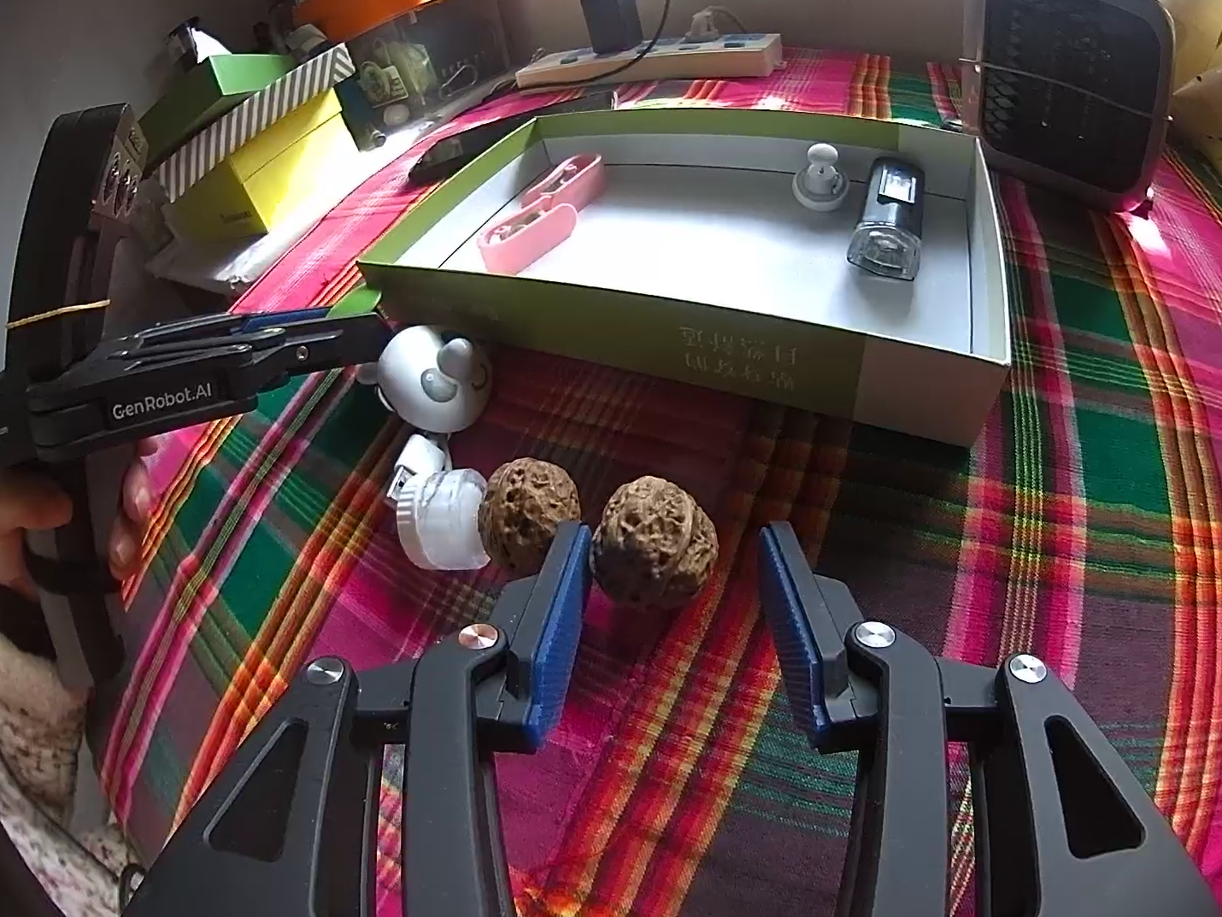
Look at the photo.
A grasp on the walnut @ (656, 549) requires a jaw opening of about 1.0 inches.
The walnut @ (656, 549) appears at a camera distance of 4.2 inches.
